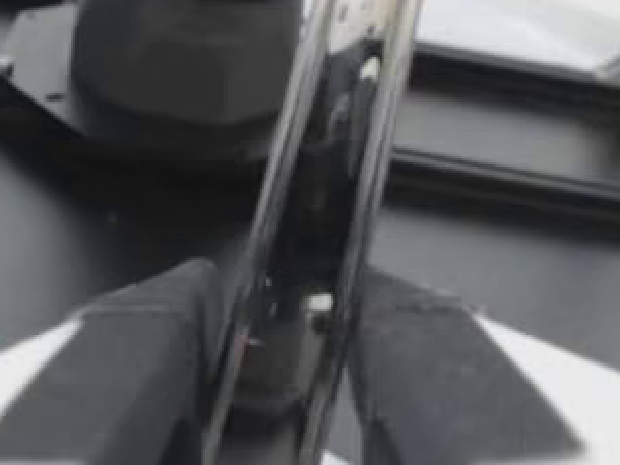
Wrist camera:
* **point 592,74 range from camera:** 86.7 cm
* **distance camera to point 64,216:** 63.5 cm
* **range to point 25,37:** 71.7 cm
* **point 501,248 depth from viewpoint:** 69.3 cm
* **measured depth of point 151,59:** 65.5 cm
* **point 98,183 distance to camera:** 66.7 cm
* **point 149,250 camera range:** 62.3 cm
